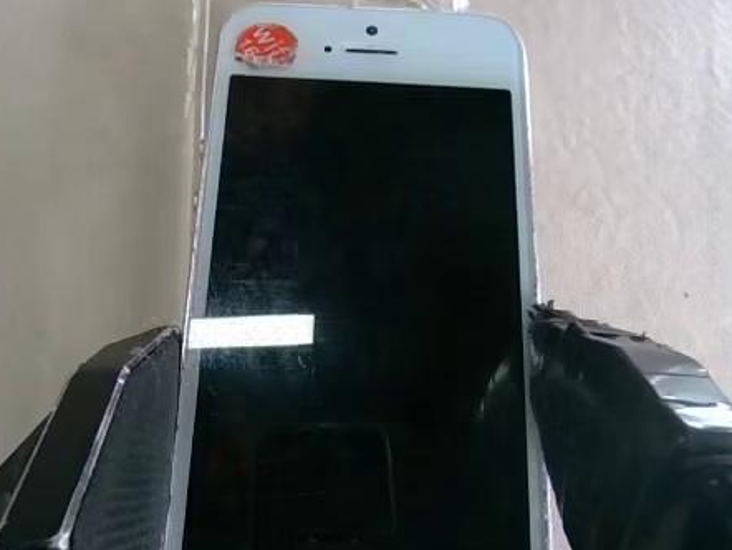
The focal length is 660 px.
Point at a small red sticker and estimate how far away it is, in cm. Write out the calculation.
Location: (267, 42)
Endpoints: (235, 45), (295, 45)
Apparent span = 295 - 235 = 60 px
True span ~ 1.1 cm
Distance = focal length * true span / apparent span = 660 * 1.1 / 60 = 12.1 cm
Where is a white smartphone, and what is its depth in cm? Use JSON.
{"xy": [358, 539], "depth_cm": 9.4}
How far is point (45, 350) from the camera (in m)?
0.12
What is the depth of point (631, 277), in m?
0.14
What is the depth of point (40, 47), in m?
0.13
